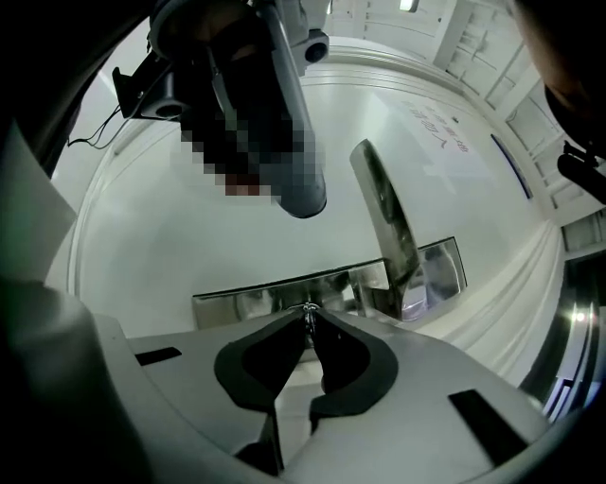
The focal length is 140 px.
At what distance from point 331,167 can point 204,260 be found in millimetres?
202

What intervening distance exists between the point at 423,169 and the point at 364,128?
4.77 inches

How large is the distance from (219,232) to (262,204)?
6.5cm

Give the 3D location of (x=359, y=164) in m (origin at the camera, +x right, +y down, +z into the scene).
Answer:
(0.042, -0.060, 0.100)

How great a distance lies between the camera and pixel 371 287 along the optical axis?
0.12m

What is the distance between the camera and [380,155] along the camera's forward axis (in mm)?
181

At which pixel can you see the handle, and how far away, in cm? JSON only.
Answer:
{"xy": [383, 217], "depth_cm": 8.7}

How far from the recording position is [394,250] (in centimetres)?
8.0

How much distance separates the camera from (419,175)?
0.17 meters

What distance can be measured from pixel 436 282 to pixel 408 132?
264 millimetres

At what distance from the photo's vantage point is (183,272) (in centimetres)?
15.2

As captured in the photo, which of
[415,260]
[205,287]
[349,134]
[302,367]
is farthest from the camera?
[349,134]

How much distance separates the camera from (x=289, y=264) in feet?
0.48

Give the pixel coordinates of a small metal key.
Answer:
(309, 311)

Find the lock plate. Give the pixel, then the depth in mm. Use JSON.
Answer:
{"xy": [274, 298], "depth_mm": 138}

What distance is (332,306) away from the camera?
0.423 ft

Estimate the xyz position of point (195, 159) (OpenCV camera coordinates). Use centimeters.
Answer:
(-20.7, -15.3, 20.8)

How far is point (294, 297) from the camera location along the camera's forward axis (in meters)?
0.14

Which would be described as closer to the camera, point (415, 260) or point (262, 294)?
point (415, 260)

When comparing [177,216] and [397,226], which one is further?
[177,216]
